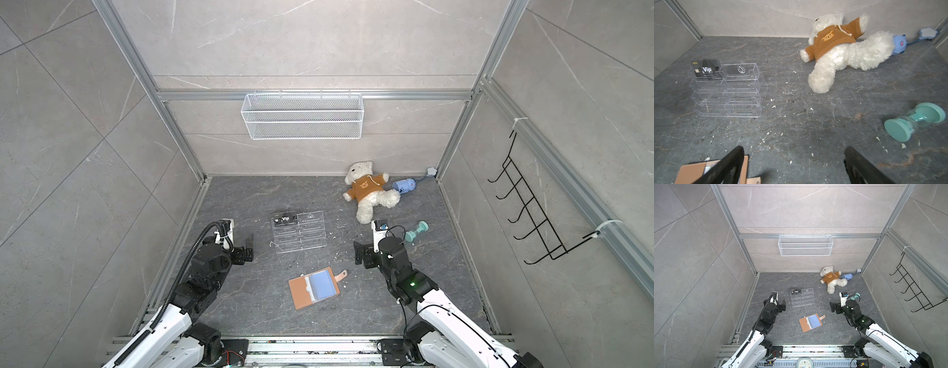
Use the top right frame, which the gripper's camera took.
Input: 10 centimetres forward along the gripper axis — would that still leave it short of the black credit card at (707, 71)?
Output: Yes
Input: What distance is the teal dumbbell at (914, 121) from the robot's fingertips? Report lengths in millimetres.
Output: The gap is 281 millimetres.
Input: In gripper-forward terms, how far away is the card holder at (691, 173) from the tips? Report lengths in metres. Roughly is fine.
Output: About 0.07 metres.
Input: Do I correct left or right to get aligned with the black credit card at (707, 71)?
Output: Going by the photo, left.
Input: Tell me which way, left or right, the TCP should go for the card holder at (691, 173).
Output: It's left for the card holder at (691, 173).
